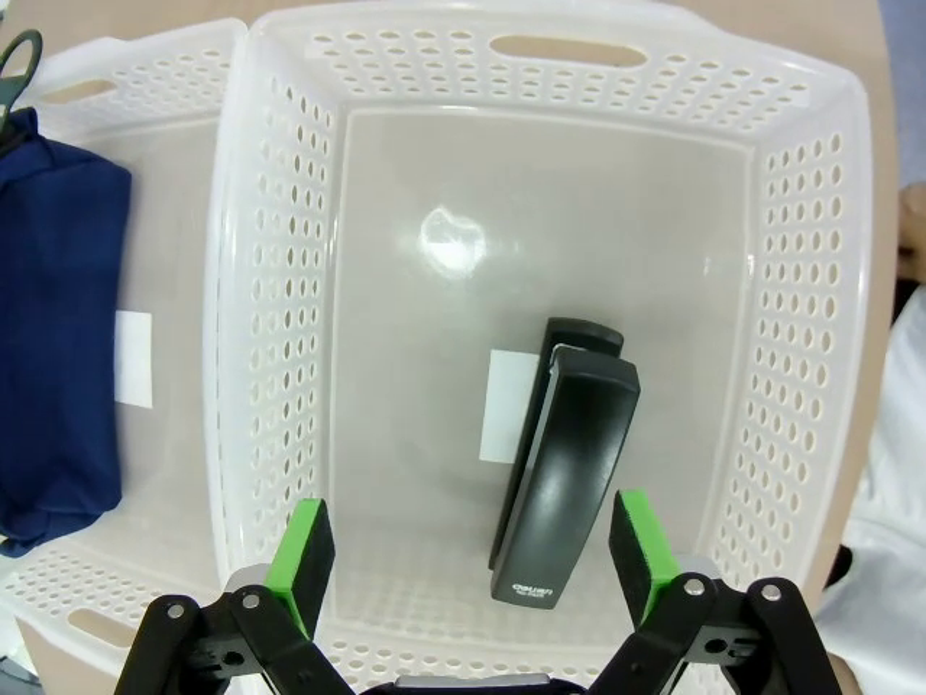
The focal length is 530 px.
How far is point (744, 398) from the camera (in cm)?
20.4
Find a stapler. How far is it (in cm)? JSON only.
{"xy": [567, 462], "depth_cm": 17.5}
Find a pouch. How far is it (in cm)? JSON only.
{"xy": [51, 362], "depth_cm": 20.9}
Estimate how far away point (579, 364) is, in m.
0.168
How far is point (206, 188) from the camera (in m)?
0.223
